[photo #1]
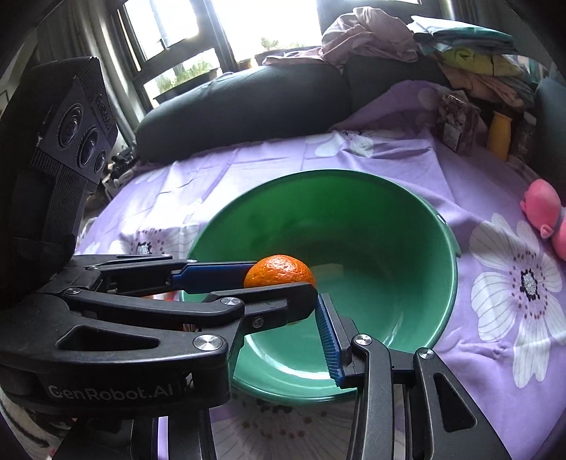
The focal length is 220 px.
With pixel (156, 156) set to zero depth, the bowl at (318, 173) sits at -42.6 centimeters.
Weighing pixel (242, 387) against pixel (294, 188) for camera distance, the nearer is pixel (242, 387).
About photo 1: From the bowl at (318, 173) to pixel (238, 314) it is 18.3 centimeters.
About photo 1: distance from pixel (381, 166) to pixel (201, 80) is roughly 128.0 centimeters
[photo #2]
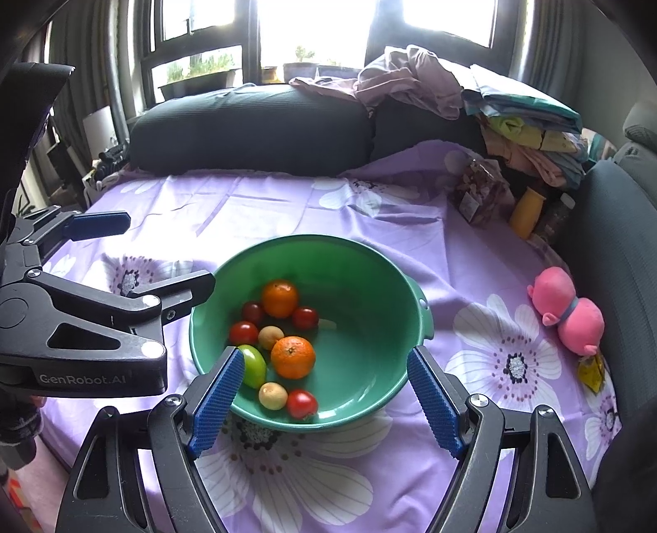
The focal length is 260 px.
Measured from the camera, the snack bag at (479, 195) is 43.9 centimeters away.
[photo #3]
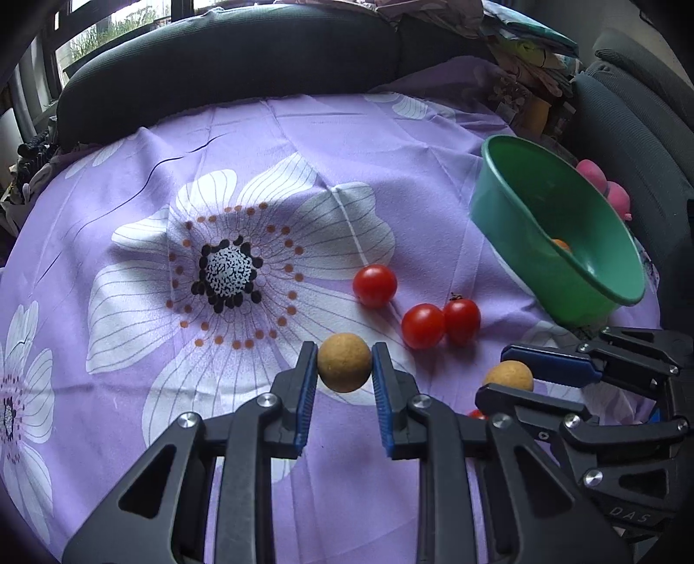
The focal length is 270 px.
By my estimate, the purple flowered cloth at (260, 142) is 26.1 centimeters from the camera.
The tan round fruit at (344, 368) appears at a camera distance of 10.6 centimeters.
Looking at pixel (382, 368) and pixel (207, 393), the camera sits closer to pixel (382, 368).
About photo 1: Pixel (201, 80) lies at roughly 99.7 centimeters from the camera.
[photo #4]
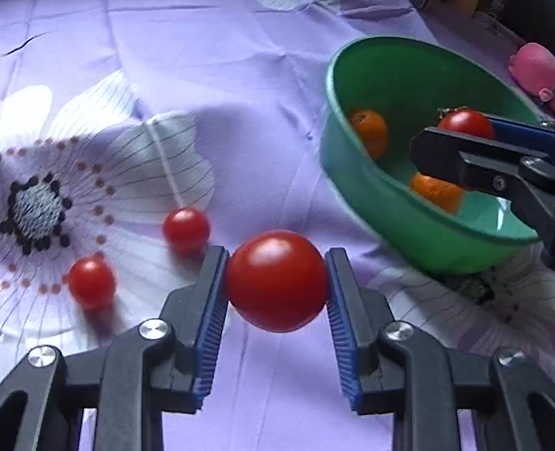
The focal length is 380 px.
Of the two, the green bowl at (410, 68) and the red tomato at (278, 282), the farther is the green bowl.
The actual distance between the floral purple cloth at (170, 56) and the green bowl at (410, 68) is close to 22.4 centimeters.
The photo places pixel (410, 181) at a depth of 29.4 centimeters.
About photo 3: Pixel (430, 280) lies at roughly 18.3 centimeters from the camera.
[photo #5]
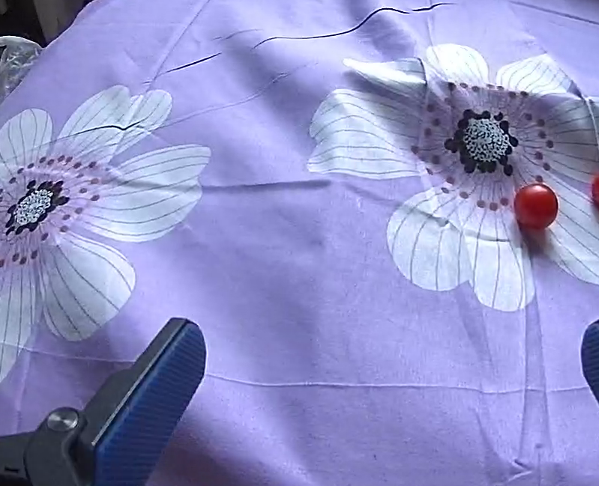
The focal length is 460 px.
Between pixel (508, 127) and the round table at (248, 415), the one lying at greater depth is pixel (508, 127).
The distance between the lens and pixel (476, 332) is 20.4 centimeters.
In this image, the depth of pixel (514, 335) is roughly 20.6 centimeters.
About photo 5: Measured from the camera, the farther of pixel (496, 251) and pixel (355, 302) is pixel (496, 251).
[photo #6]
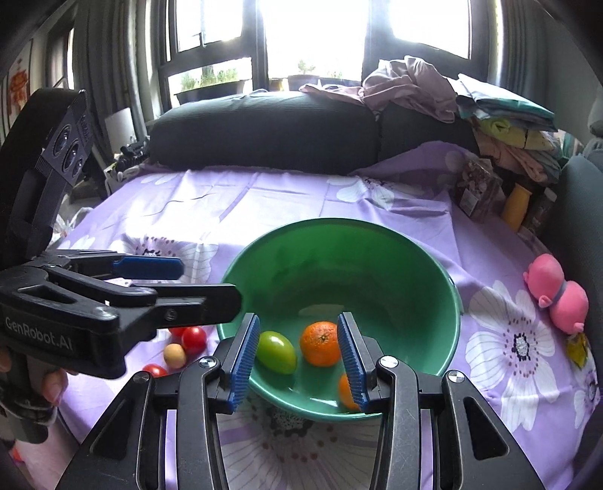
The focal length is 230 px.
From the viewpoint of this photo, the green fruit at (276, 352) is 19.2 centimeters away.
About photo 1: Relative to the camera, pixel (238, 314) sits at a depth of 6.6 centimeters.
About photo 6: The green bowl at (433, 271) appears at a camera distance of 20.2 centimeters.
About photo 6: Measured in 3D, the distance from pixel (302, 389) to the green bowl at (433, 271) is 16.8 centimeters.
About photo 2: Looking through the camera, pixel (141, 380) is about 6.0 centimeters away.
